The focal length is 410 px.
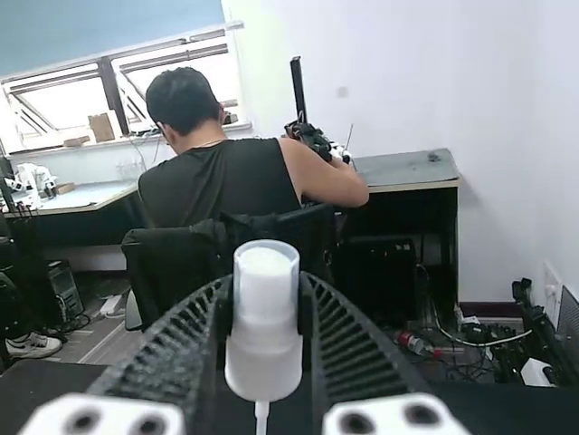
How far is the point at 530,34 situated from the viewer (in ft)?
4.793

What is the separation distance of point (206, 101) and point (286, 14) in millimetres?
969

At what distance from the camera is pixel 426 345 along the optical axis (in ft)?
5.591

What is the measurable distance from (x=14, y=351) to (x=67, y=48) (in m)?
1.600

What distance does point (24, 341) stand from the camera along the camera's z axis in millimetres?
2129

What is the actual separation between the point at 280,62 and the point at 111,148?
1.174 m

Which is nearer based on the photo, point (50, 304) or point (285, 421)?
point (285, 421)

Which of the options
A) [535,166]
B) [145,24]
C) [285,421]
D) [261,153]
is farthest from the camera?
[145,24]

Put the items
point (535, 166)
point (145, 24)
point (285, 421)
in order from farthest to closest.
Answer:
point (145, 24) → point (535, 166) → point (285, 421)

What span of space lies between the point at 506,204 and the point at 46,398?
1714 mm

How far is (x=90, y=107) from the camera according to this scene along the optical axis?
2.393 metres

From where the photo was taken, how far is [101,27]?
2101 millimetres

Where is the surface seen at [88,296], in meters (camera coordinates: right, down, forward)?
(-1.265, 0.540, 2.669)

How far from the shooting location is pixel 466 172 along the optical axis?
1.743m

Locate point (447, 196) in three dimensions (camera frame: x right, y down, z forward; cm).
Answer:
(67.8, -7.0, 170.8)

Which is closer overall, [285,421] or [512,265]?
[285,421]

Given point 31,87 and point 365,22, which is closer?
point 365,22

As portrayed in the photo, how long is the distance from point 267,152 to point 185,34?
4.344ft

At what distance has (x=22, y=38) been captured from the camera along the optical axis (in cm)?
228.8

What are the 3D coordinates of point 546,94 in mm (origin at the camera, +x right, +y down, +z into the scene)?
(889, -400, 1392)

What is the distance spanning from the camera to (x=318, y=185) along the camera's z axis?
0.984 m

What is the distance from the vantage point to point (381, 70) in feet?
5.657

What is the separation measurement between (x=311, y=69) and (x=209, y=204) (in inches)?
44.07
